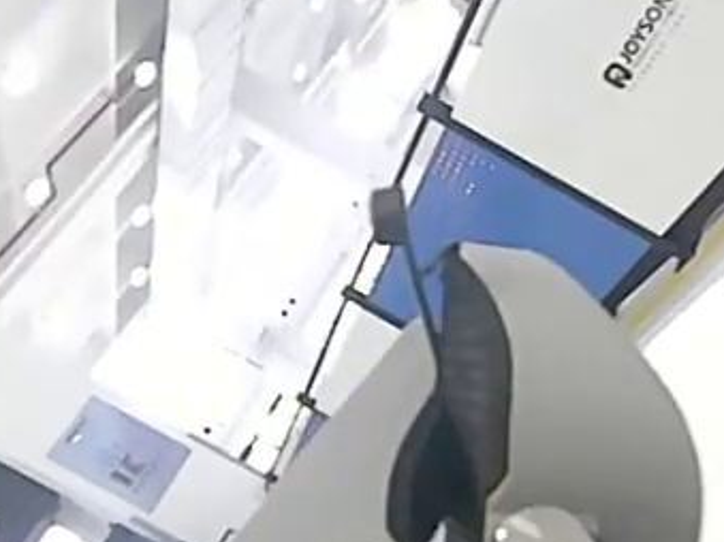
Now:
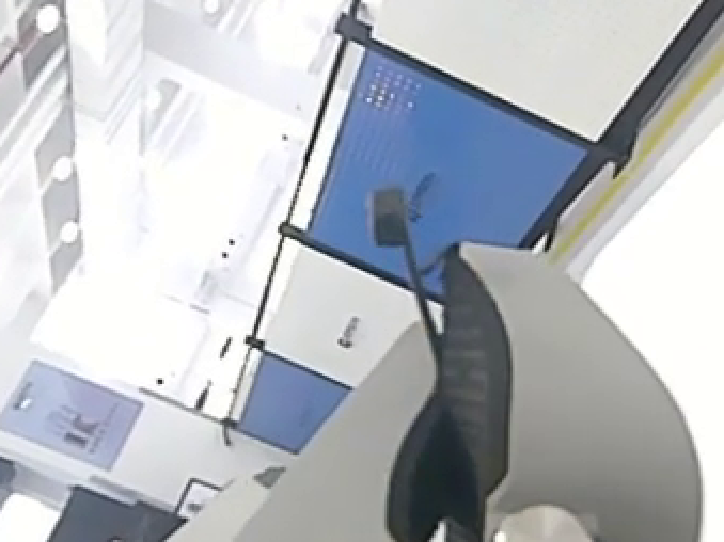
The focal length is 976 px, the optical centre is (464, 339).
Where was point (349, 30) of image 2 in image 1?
[430, 109]
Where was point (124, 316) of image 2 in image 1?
[182, 363]
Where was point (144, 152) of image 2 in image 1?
[218, 206]
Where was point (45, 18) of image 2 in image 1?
[143, 73]
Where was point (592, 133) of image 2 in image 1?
[658, 227]
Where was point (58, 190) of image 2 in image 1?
[134, 236]
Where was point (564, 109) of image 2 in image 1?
[632, 201]
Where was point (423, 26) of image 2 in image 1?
[502, 111]
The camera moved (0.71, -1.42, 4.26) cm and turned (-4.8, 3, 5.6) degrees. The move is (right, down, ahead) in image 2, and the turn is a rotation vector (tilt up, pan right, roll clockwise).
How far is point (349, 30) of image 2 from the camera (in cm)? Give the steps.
Match in image 1: (430, 109)
Lens distortion: small
Without the rotation = (430, 109) rotated by (4.8, -3, -5.6) degrees = (350, 27)
Parallax in y = 27 - 30 = -3 px, too small to triangulate
Depth by eye ≈ 332.4 cm
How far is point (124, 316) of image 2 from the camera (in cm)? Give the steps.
Match in image 1: (182, 363)
Lens distortion: small
Without the rotation = (182, 363) rotated by (4.8, -3, -5.6) degrees = (125, 311)
Parallax in y = 311 - 316 = -5 px, too small to triangulate
Depth by eye ≈ 763.8 cm
